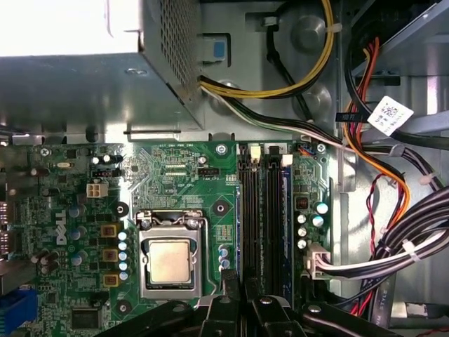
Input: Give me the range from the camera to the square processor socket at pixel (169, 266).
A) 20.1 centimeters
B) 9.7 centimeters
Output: A
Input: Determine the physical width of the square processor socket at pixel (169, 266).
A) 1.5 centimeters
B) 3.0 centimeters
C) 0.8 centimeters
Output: B
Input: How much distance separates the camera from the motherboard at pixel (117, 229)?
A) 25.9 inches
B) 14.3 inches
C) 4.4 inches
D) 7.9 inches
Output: D
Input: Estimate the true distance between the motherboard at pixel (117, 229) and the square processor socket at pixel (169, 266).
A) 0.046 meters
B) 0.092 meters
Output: A
